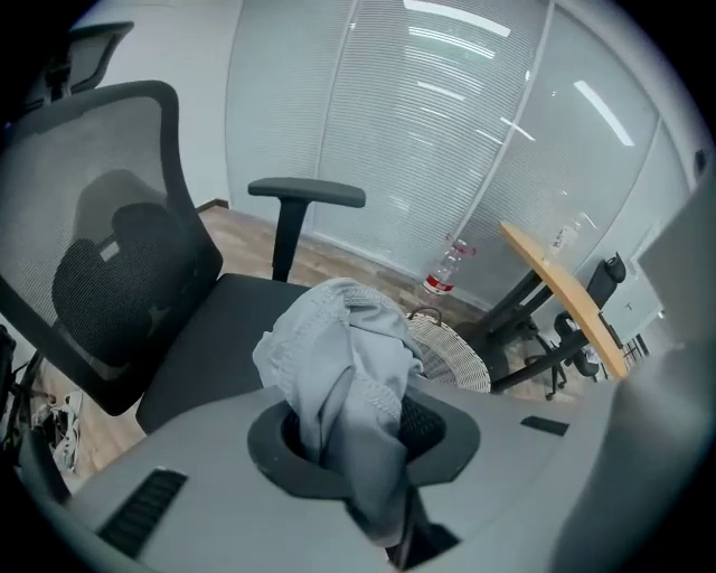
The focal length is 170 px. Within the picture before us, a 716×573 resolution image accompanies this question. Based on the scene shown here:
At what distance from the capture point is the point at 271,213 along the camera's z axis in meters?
1.450

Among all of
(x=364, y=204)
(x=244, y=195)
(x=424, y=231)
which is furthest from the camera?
(x=244, y=195)

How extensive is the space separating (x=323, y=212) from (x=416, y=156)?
807 mm

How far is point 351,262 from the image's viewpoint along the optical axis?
1.370 metres

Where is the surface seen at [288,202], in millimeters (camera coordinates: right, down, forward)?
(-148, -186, 317)

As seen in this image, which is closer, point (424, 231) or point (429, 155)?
point (429, 155)

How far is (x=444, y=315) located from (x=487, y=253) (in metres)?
0.573

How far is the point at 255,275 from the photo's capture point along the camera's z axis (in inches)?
40.17

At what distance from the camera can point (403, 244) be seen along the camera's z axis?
1279mm

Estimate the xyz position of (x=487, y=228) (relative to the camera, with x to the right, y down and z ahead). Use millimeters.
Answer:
(888, -426, 971)

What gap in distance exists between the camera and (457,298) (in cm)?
140.0

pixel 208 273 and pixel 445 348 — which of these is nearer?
pixel 208 273

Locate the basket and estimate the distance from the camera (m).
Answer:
[454, 359], 0.595 m

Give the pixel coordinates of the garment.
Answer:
[347,368]

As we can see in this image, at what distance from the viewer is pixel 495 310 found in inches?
30.25

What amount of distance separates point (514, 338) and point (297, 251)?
1871 millimetres

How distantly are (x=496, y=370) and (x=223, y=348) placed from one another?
1.530m

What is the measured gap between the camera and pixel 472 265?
118.6 centimetres

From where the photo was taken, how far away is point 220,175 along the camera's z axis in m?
1.272
